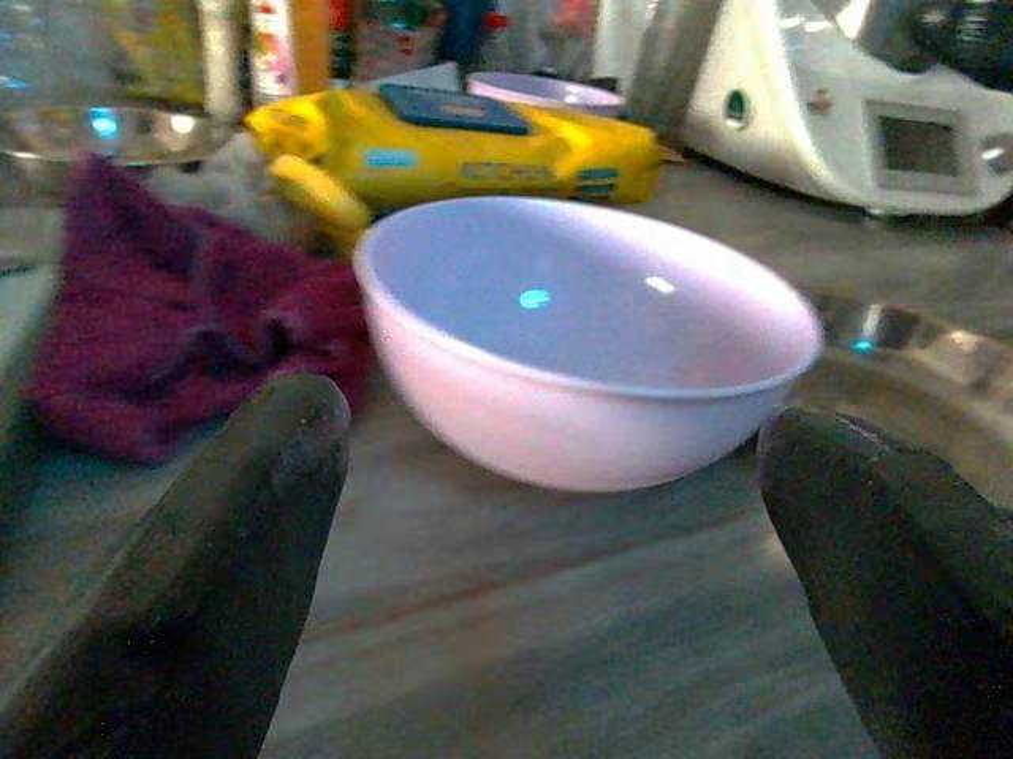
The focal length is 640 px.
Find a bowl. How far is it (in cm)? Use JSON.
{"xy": [581, 347], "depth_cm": 25.3}
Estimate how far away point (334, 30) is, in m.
0.491
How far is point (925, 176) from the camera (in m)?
0.555
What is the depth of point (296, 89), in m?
0.445
